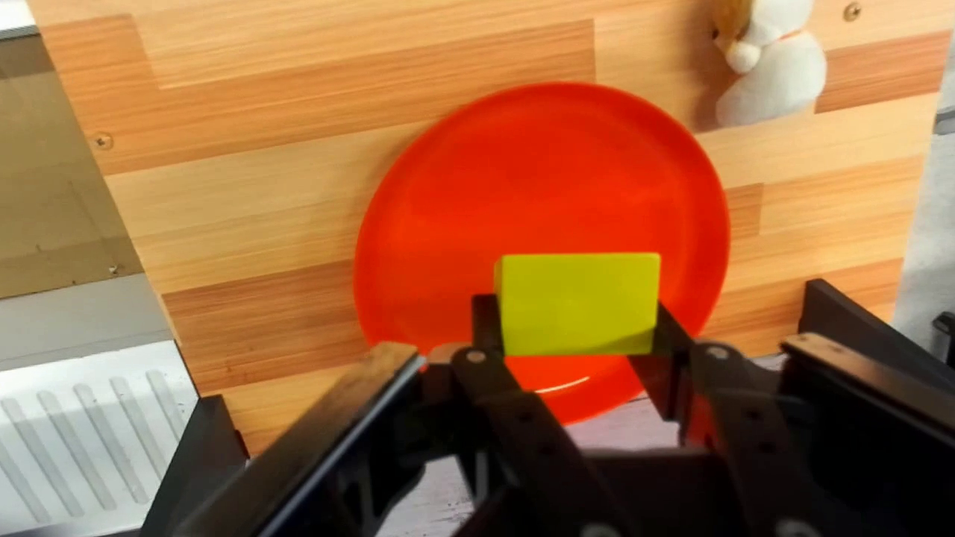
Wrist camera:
The yellow block — how long is it?
4.2 centimeters or so.

Does the width of the yellow block exceed 1.3 centimeters?
Yep.

I'd like the distance from the camera to the yellow block.
It's roughly 14.6 centimeters from the lens.

